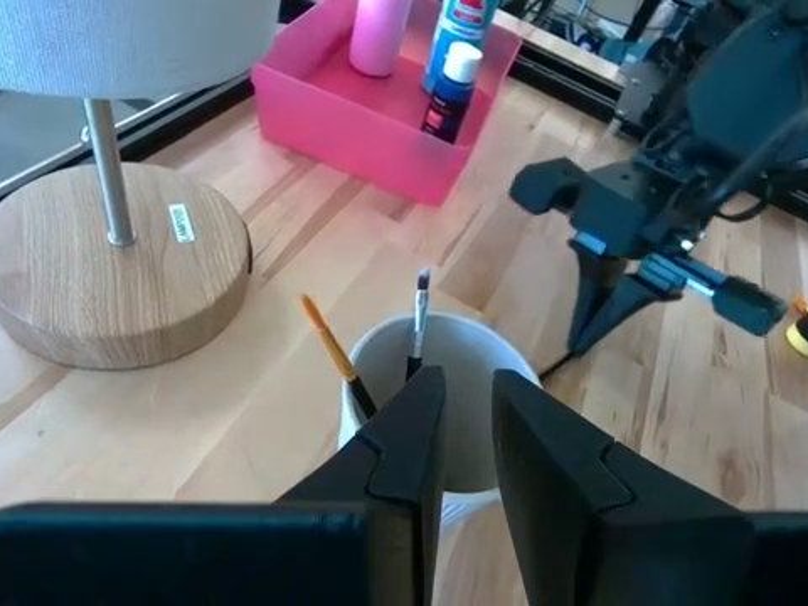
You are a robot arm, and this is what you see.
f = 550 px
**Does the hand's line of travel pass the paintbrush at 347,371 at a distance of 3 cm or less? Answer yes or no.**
no

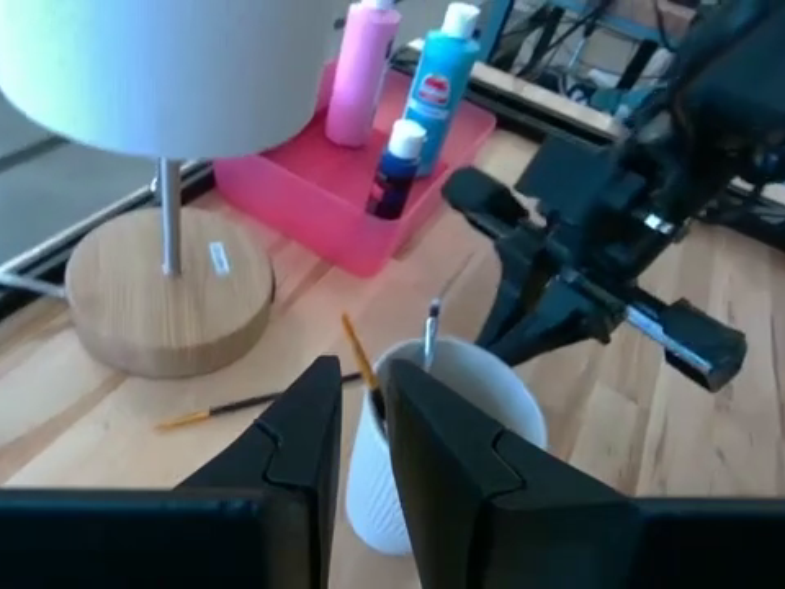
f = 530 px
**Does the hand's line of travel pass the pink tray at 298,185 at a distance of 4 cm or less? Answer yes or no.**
yes

